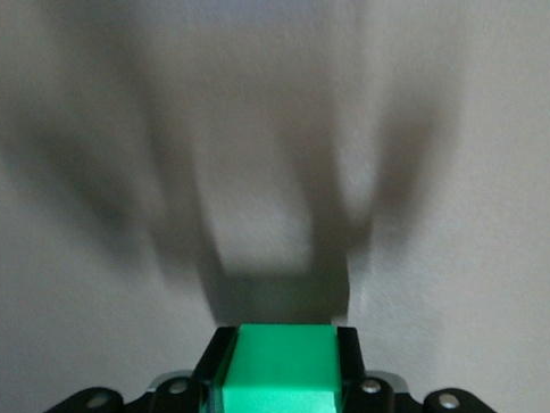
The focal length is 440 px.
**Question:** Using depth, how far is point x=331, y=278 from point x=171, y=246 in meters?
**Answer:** Roughly 0.057 meters.

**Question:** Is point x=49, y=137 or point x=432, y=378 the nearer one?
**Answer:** Point x=49, y=137 is the nearer one.

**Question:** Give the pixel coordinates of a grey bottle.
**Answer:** I can't tell, because I don't see any grey bottle.

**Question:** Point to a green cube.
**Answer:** x=281, y=391

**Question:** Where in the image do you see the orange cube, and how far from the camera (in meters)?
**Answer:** I can't spot any orange cube.

